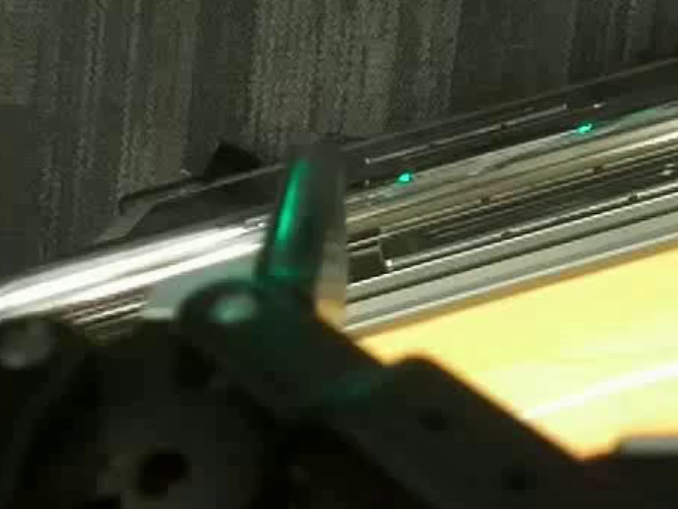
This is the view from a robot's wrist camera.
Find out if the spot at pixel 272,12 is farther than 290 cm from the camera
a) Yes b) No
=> b
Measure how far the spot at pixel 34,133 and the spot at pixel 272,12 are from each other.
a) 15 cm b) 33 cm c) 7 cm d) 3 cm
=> b
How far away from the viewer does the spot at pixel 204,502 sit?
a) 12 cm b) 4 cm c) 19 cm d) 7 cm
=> a
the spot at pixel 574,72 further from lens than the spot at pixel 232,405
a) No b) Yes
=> b
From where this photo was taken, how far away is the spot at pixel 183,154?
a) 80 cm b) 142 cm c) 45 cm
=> b
